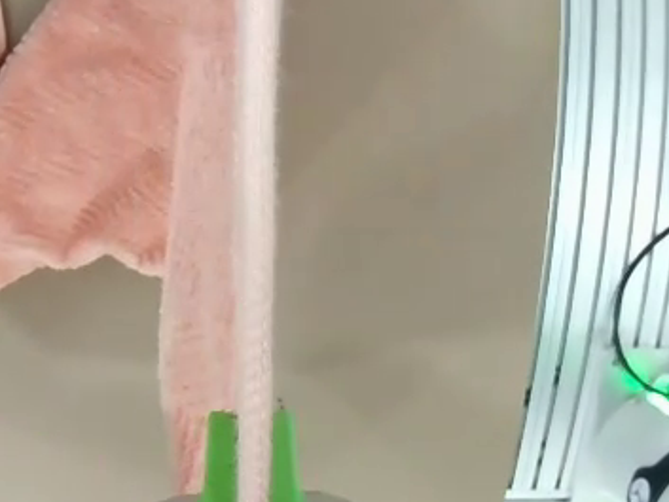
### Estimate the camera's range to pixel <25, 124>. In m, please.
I'd say 0.448 metres.

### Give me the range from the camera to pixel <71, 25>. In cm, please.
Close to 44.3 centimetres.

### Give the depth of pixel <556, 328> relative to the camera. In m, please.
Its depth is about 0.711 metres.

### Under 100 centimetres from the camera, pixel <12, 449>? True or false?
True

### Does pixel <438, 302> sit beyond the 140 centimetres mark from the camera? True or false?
False

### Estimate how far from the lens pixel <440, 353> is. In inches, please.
I'd estimate 22.0 inches.

